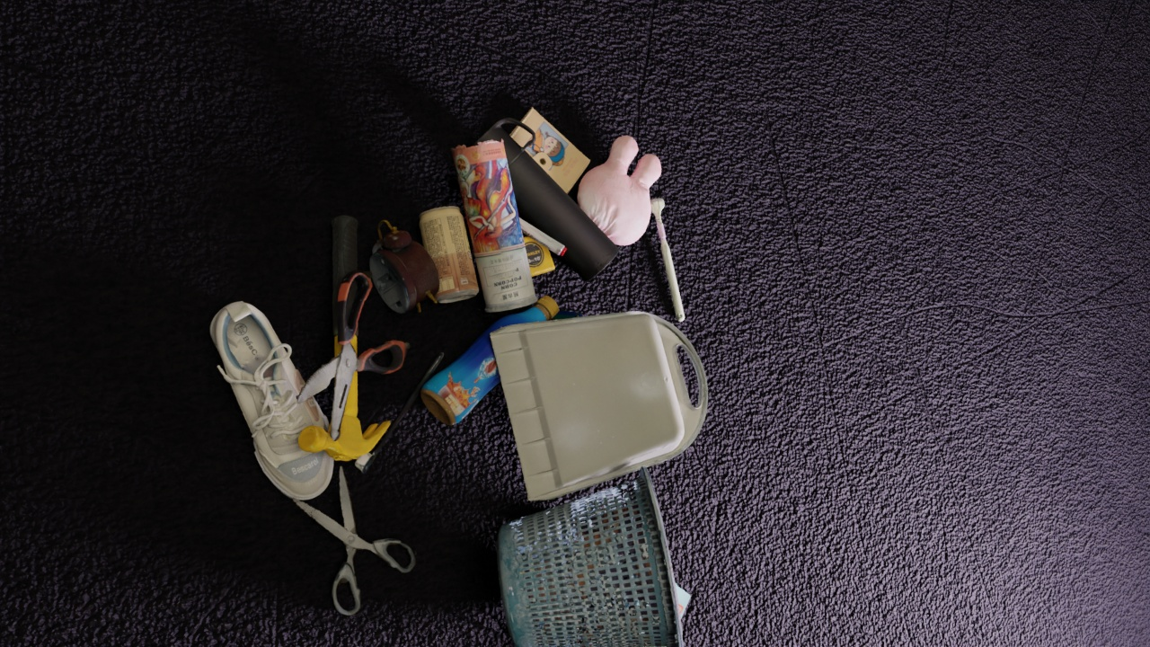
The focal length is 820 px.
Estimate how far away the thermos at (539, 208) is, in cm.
113.3
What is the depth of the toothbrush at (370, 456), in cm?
102.9
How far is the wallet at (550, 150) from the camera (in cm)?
118.0
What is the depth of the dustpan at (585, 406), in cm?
108.0
